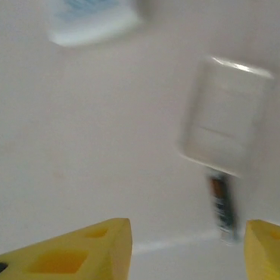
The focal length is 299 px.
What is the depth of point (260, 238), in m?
0.08
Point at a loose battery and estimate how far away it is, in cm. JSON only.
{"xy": [221, 206], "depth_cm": 16.3}
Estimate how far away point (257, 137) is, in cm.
15.5
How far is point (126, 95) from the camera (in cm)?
16.8
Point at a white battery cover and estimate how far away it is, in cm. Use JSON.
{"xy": [227, 116], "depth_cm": 15.7}
